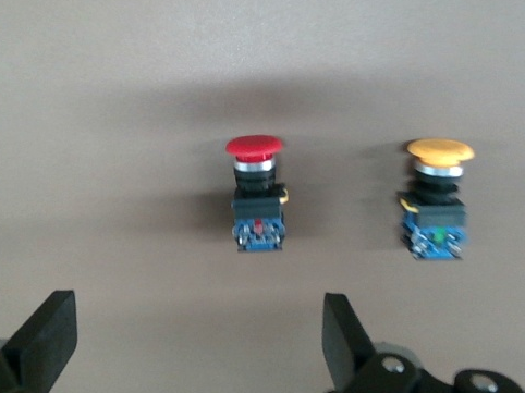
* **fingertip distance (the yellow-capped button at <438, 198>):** 0.194 m
